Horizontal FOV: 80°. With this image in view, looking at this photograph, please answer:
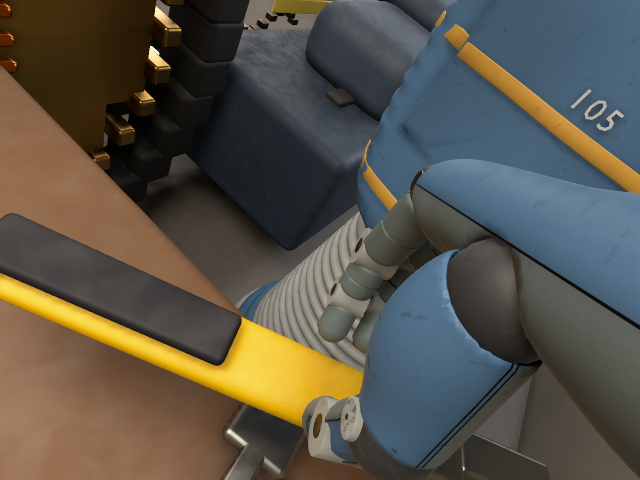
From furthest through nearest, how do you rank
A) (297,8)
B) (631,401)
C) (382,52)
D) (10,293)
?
(297,8), (382,52), (10,293), (631,401)

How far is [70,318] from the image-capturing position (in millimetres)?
235

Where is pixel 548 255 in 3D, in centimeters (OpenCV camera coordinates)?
(5.5, 0.4, 9.1)

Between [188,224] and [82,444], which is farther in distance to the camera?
[188,224]

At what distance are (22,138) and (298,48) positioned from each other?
1.182m

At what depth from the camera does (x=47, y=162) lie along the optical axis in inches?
17.12

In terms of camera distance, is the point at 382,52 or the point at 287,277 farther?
the point at 382,52

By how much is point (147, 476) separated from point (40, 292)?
17.3 centimetres

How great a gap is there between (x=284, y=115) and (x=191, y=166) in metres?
0.738

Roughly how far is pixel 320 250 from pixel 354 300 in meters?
0.602

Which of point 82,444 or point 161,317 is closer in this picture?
point 161,317

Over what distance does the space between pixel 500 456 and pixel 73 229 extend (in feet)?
1.485

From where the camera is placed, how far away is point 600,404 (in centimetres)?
7.5

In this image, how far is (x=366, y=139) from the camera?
121.3 cm

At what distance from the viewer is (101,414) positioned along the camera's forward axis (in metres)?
0.312

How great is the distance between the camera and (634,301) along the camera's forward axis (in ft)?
0.230

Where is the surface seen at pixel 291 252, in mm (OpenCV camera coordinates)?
(-122, 54, 1625)

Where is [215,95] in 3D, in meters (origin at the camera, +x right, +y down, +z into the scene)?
(-0.332, -0.460, 1.203)

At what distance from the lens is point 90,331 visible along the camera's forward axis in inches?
9.33

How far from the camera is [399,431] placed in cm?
12.9

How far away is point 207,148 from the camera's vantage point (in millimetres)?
1329

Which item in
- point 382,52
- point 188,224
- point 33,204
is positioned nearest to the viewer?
point 33,204

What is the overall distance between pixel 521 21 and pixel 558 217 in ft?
1.490
